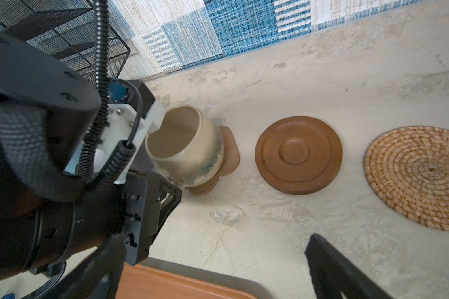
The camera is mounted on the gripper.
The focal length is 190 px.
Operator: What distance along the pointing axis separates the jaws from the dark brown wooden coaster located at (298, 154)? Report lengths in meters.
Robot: 0.159 meters in the pointing direction.
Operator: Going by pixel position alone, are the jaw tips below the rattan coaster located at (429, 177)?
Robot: Yes.
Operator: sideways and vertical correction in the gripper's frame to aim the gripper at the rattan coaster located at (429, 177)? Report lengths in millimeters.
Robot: To center the rattan coaster located at (429, 177) on the tool axis, the gripper moves 217 millimeters right and 32 millimeters down.
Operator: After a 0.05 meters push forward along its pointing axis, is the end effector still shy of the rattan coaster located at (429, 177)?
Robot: Yes
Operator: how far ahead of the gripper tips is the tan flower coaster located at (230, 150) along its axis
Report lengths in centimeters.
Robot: 20.6 centimeters or so.
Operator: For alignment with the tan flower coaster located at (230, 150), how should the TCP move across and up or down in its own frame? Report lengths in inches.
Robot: To line the gripper up with the tan flower coaster located at (230, 150) in its own frame, it should move 1.0 inches right and 2.7 inches down.
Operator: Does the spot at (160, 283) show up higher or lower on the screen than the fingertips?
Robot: In the frame, the spot at (160, 283) appears lower than the fingertips.
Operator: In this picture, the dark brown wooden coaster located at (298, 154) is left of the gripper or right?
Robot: Right, that's it.
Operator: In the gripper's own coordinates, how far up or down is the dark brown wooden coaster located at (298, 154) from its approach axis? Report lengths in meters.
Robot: The up/down move of the end effector in its own frame that lines it up with the dark brown wooden coaster located at (298, 154) is 0.047 meters down.
